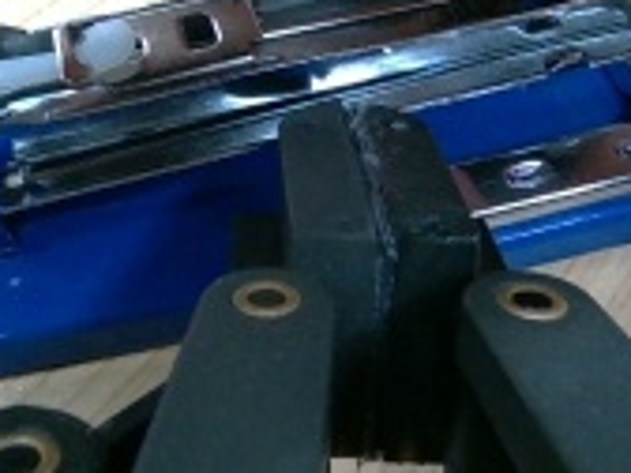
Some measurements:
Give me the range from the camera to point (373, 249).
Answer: About 74 mm
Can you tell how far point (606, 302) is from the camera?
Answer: About 125 mm
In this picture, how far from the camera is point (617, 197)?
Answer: About 121 mm
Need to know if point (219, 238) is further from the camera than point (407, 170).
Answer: Yes
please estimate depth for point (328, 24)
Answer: About 110 mm
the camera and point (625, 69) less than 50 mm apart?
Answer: No
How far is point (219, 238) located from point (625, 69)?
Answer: About 68 mm
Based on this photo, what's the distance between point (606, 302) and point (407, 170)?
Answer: About 57 mm
